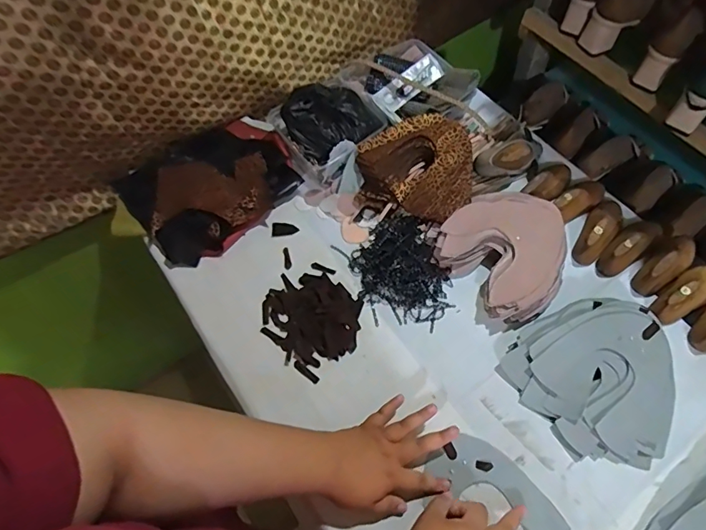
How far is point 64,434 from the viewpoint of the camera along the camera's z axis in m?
0.324

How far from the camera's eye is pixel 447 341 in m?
0.660

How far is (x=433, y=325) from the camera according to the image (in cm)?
67.1

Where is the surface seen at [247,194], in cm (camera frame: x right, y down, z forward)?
(-16.9, -11.6, 75.8)

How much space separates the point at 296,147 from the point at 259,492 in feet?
1.784

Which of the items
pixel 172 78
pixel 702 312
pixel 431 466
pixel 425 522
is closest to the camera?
pixel 425 522

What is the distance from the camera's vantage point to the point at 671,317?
635 mm

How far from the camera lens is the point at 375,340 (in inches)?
26.18

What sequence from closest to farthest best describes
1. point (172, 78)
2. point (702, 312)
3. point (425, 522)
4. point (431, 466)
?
point (425, 522) < point (431, 466) < point (702, 312) < point (172, 78)

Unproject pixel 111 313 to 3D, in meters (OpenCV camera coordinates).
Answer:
(-0.579, 0.117, 1.154)

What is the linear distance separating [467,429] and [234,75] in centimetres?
68.0

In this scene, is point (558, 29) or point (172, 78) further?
point (558, 29)

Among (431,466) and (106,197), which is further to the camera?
(106,197)

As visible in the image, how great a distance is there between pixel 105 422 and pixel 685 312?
74.0cm

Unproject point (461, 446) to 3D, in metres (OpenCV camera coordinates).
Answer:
(0.143, 0.236, 0.582)

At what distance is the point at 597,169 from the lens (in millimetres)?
875

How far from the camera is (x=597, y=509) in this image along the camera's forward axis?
1.763 ft

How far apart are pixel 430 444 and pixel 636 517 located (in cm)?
27.0

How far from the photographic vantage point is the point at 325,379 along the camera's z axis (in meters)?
0.639

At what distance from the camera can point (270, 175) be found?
788mm

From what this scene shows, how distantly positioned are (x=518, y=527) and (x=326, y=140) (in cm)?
61.8

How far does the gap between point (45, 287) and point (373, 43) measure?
84.4 centimetres

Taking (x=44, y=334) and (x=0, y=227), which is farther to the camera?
(x=44, y=334)
